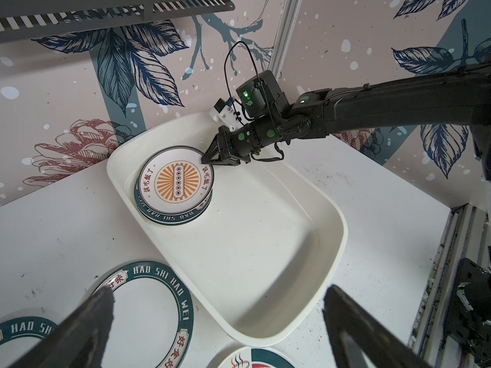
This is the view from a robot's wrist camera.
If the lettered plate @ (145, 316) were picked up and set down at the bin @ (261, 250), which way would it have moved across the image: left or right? right
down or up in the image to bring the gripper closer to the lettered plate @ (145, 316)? down
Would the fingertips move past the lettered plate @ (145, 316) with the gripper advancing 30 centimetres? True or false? true
